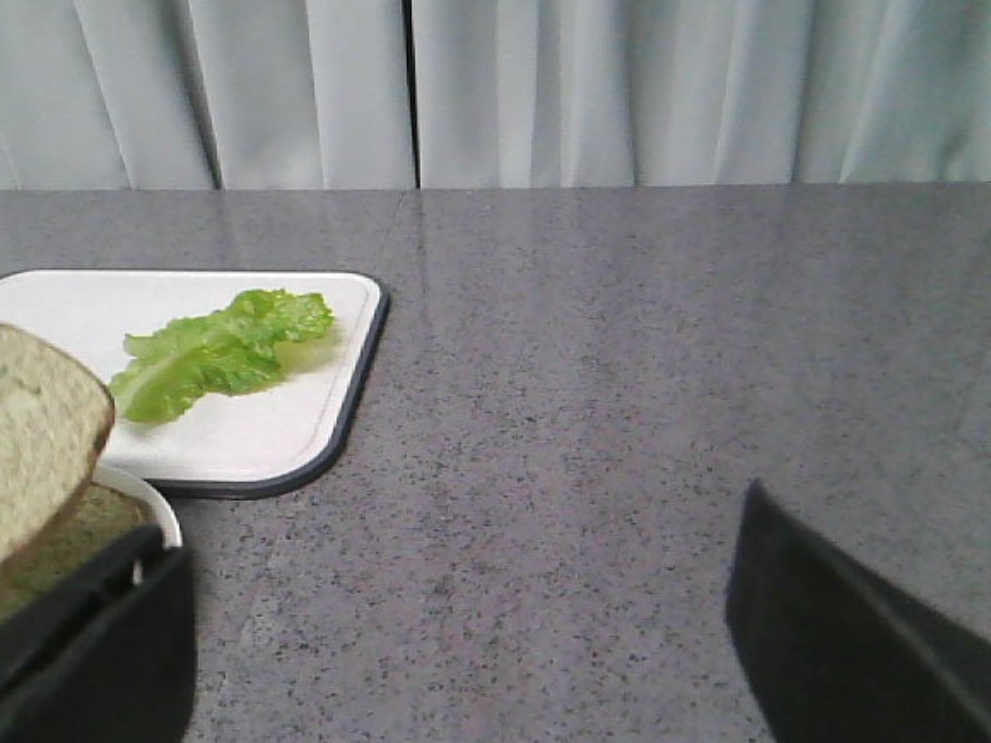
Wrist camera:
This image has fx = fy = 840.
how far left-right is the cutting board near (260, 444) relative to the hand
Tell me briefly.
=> About 0.104 m to the left, I think.
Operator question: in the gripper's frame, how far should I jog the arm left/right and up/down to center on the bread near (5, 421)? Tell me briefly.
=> Move 0.188 m to the left and 0.083 m down.
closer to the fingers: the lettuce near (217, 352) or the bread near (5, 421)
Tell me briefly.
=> It would be the bread.
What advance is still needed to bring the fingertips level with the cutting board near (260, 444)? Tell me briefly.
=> The cutting board near (260, 444) is 0.319 m ahead.
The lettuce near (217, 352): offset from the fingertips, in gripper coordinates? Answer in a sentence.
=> The gripper should go 0.143 m to the left, 0.114 m down and 0.389 m forward.
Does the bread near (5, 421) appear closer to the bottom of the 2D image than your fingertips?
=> No.
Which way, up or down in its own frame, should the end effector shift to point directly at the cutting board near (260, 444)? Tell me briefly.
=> Shift down.
